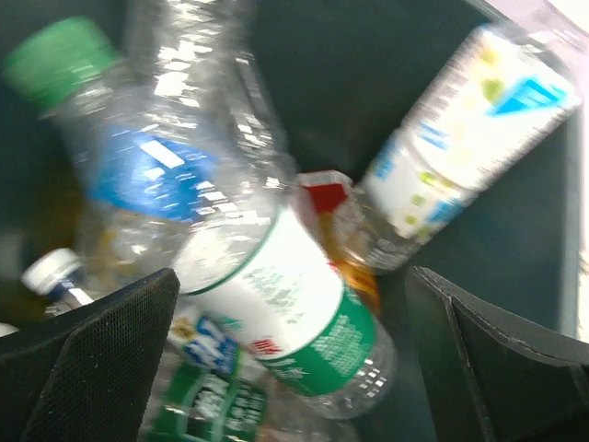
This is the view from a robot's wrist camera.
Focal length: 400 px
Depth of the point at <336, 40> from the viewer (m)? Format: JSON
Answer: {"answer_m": 0.27}
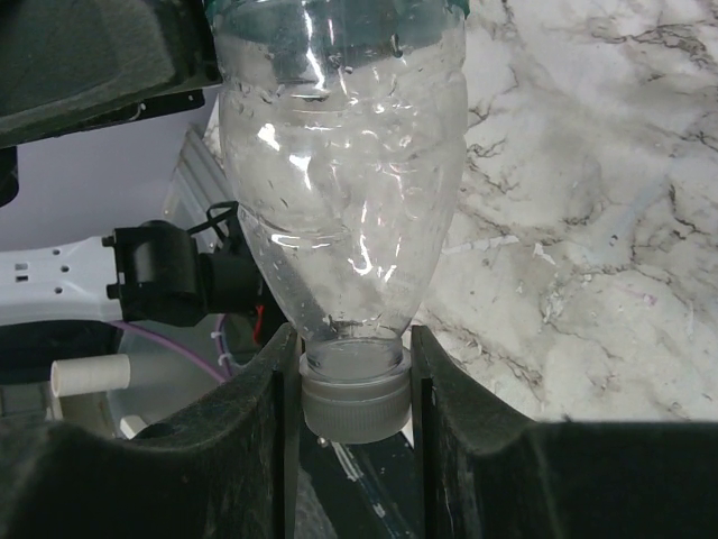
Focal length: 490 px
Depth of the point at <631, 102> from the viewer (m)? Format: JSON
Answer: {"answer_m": 0.26}
